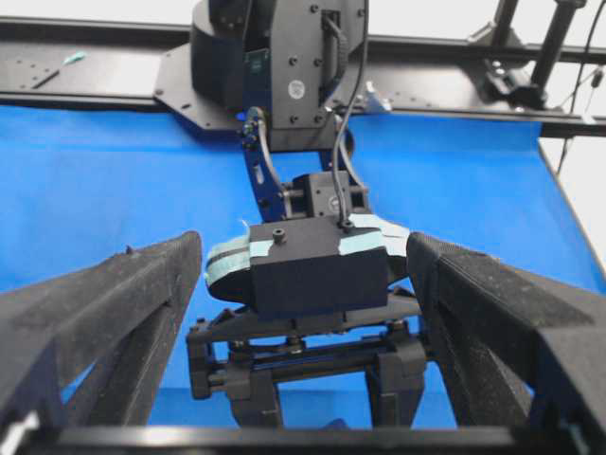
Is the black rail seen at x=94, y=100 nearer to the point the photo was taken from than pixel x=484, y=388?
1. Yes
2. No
2
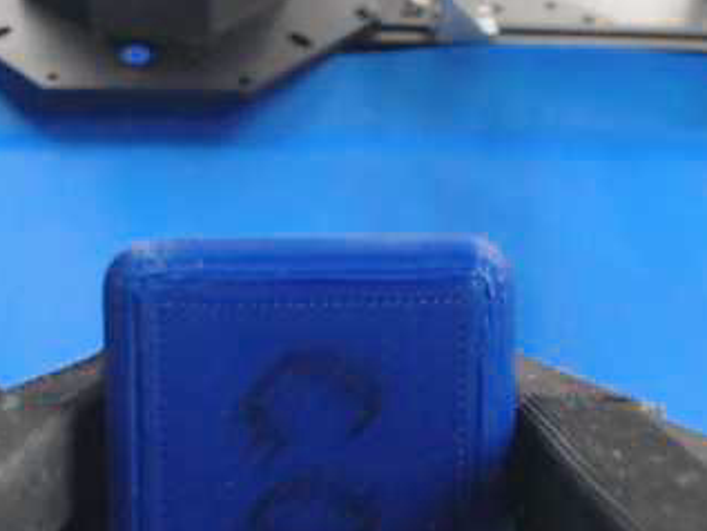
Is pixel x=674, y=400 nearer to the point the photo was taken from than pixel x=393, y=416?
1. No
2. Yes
1
